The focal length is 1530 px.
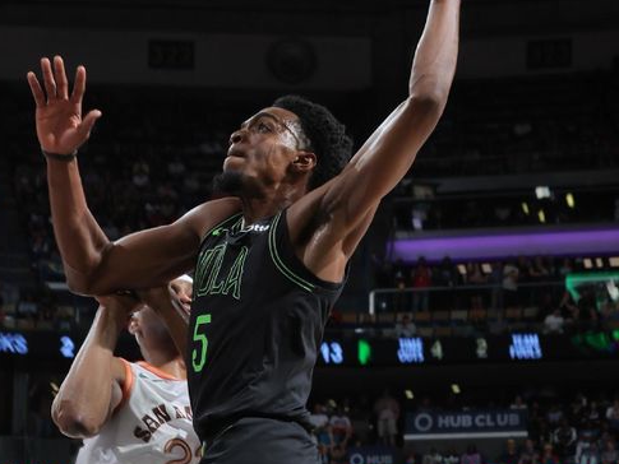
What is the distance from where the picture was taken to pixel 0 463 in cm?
2605

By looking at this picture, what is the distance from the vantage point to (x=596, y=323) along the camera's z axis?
1085 inches

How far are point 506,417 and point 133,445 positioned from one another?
71.0ft

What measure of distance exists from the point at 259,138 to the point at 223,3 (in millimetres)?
30410

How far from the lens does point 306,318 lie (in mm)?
4341

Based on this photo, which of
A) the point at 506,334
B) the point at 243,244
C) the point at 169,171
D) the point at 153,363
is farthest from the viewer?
the point at 169,171

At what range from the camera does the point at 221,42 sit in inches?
1351

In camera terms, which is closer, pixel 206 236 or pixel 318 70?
pixel 206 236

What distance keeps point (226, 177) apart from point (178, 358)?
1.82 meters

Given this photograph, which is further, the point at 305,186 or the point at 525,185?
the point at 525,185

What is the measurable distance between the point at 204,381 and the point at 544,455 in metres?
22.7

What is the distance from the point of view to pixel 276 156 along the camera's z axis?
4.69 metres

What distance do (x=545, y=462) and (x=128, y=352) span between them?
8021 millimetres

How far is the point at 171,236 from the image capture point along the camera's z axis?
193 inches

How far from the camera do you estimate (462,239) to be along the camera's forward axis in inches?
1247

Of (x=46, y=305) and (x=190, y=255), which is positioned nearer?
(x=190, y=255)

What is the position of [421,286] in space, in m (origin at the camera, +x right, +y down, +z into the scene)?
(2.21, 1.07, 30.08)

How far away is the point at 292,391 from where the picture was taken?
4.31 meters

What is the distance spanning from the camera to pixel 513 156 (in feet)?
106

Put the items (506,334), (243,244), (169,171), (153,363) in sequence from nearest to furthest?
(243,244) → (153,363) → (506,334) → (169,171)

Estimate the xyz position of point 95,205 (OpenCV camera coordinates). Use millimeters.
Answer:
(-4426, -540, 31527)

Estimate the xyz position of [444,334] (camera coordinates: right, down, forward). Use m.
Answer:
(2.50, 1.90, 28.32)

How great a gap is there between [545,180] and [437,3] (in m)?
27.6
